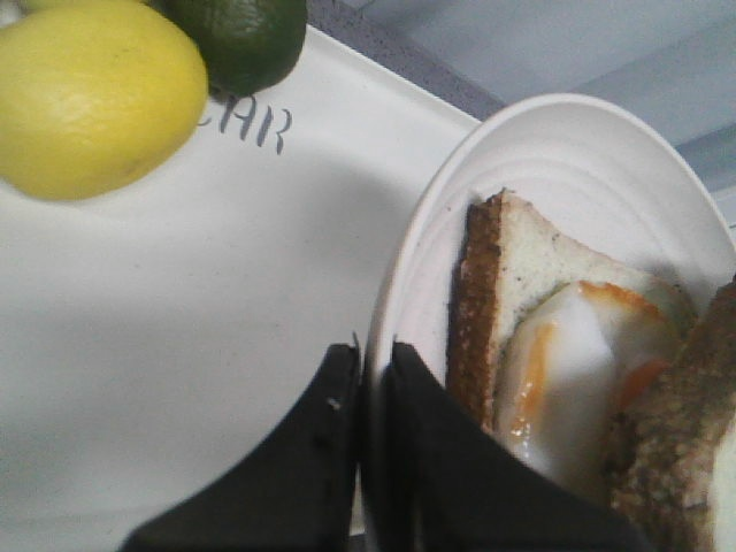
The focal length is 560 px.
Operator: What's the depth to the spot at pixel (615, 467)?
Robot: 0.154 m
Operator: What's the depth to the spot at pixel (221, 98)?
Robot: 0.288 m
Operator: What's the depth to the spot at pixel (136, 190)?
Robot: 0.241 m
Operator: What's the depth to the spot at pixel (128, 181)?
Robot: 0.213 m
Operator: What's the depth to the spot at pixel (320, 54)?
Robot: 0.346 m
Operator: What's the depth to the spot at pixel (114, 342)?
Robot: 0.217 m
